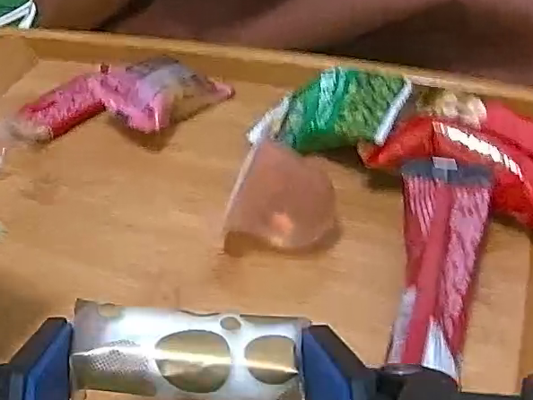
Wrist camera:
[request] After spinning the image half a turn, is the green packet near <349, 106> on the right-hand side?
[reply] no
[request] Of left or right, which half of the picture lacks the green packet near <349, 106>?
[reply] left
